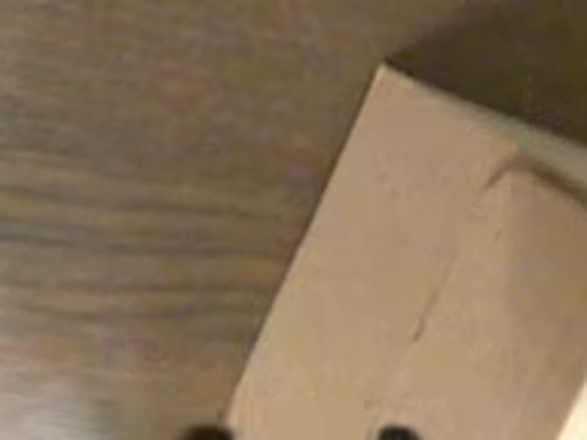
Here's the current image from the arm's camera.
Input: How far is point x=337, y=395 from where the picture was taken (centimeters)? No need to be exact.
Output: ~19 cm
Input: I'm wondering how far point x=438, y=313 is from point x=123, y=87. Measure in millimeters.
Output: ~84 mm
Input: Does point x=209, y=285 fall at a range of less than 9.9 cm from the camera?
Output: No
